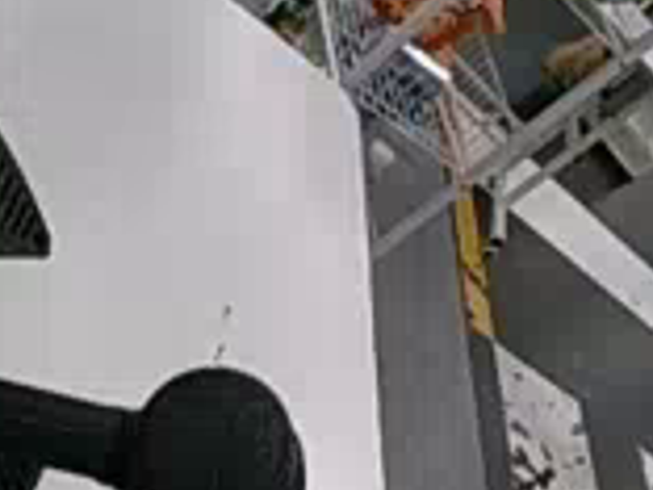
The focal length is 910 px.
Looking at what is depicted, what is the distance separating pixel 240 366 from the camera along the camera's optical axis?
569 mm

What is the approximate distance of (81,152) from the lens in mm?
586

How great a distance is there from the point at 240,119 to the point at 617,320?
9.686ft

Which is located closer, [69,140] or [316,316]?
[69,140]

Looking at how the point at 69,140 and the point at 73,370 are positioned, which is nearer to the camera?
the point at 73,370

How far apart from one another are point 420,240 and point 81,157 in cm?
209.2

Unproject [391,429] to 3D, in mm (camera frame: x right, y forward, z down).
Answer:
(144, 1991, 410)

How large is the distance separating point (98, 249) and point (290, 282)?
16.3cm

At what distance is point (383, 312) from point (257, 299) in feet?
5.434

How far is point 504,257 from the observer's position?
2.999 m

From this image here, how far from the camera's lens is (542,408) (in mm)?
2581

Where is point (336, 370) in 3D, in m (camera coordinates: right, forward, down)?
(0.007, 0.639, 0.089)

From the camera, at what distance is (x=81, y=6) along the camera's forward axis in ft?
2.242

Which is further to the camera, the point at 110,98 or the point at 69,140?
the point at 110,98

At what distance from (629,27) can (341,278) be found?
658mm

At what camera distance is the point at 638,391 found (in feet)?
10.451

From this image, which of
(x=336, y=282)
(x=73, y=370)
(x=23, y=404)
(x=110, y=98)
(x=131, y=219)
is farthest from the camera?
(x=336, y=282)

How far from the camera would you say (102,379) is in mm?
483

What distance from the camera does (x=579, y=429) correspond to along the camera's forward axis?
2.676 metres

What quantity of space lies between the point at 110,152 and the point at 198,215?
0.072m

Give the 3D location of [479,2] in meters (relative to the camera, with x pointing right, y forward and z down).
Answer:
(0.225, 1.375, -0.355)

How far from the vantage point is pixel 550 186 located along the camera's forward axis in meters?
3.806

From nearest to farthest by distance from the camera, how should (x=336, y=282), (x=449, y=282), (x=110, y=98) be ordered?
1. (x=110, y=98)
2. (x=336, y=282)
3. (x=449, y=282)
